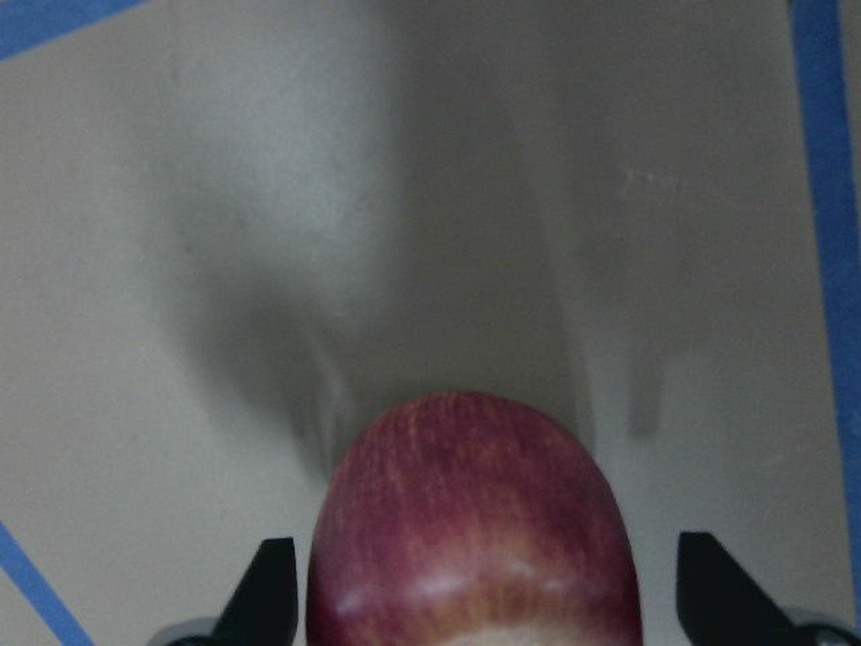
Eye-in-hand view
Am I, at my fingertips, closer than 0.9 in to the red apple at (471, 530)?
no

